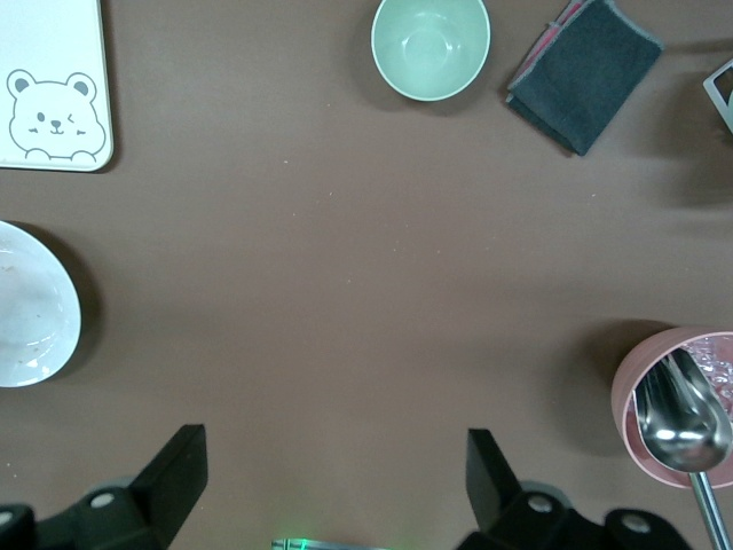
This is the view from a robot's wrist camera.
[request] please estimate depth for the plate at pixel (30, 304)
[reply] roughly 0.58 meters
[request] What's the camera's distance to the surface at (570, 248)?
[reply] roughly 0.55 meters
[request] Which of these two is further from the camera: the surface at (201, 334), the surface at (152, 24)?
[reply] the surface at (201, 334)
[request] I'd like the distance from the camera to the surface at (442, 127).
[reply] roughly 0.52 meters
[request] Depth to the surface at (511, 366), please.
[reply] roughly 0.59 meters
[request] Need depth of the surface at (203, 295) from the camera.
[reply] roughly 0.57 meters
